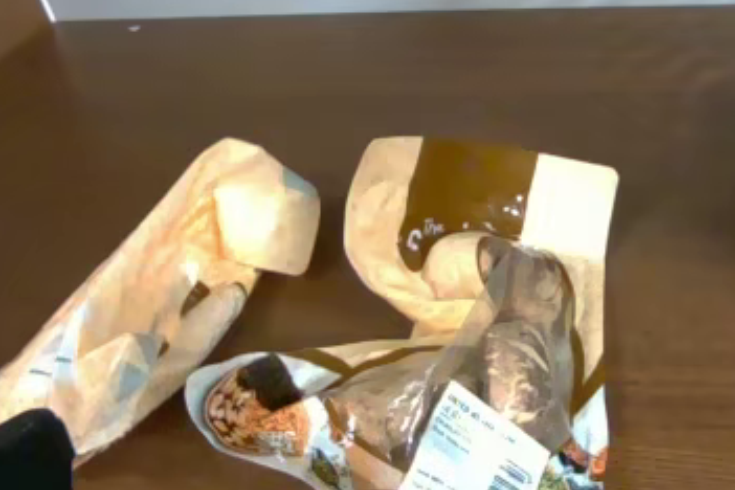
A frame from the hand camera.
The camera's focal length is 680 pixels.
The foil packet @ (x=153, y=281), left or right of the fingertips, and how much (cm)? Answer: The left/right displacement of the foil packet @ (x=153, y=281) relative to the tool tip is 13.9 cm left.
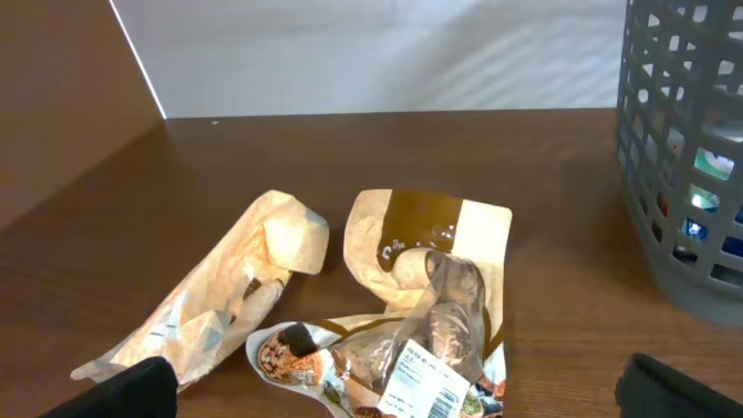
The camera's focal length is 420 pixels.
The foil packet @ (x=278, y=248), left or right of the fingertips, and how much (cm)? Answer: The left/right displacement of the foil packet @ (x=278, y=248) relative to the tool tip is 10.7 cm left.
